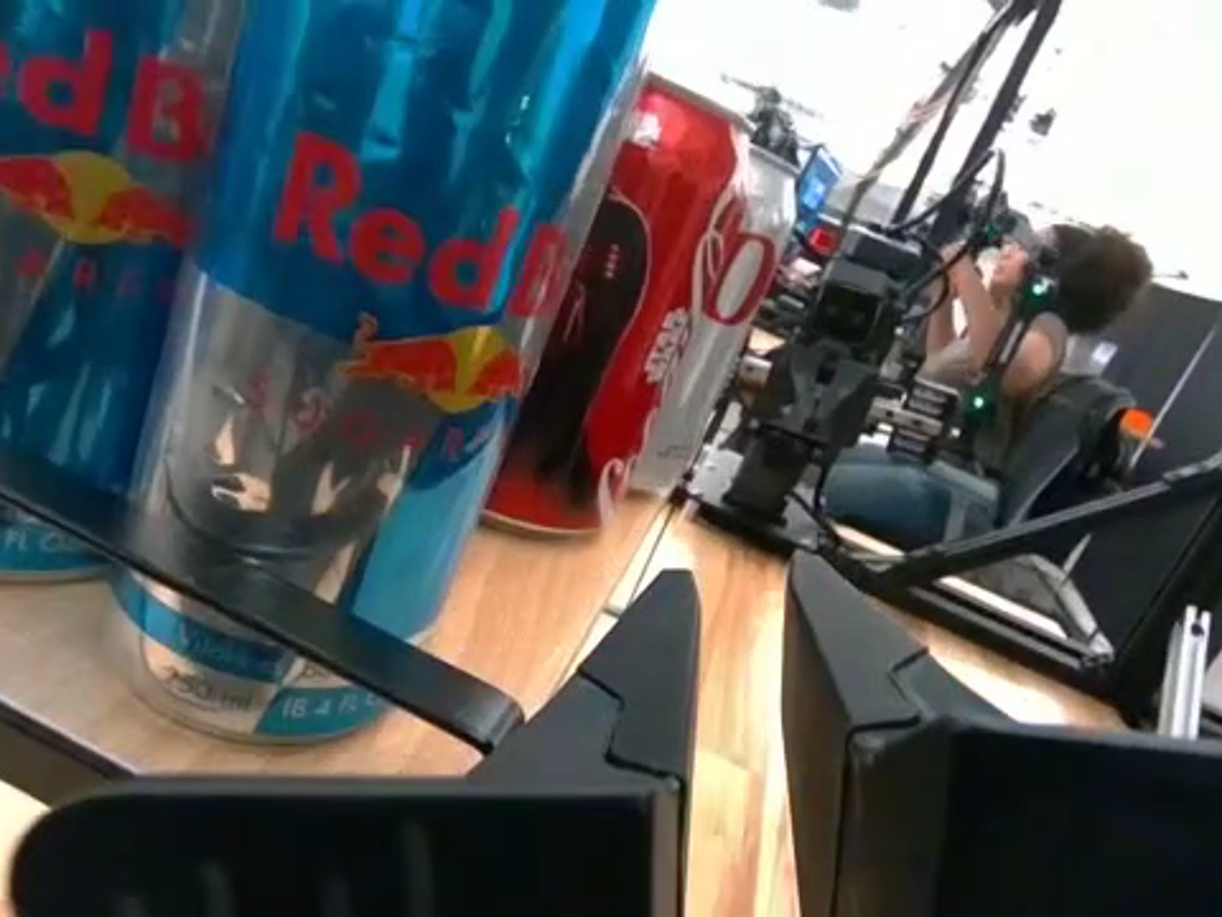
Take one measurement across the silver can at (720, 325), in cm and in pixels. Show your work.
True size ≈ 12.4 cm
Edge pixels: (658, 492), (782, 160)
Apparent size = √((782 - 658)² + (492 - 160)²) = 354 px
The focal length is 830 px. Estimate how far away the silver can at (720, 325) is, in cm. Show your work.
Distance from the camera = focal length · true size / apparent size = 830 · 12.4 / 354 = 29.1 cm
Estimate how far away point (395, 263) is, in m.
0.104
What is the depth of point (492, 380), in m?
0.120
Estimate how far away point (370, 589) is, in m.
0.129
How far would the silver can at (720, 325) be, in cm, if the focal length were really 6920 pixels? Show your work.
Distance from the camera = focal length · true size / apparent size = 6920 · 12.4 / 354 = 242.4 cm
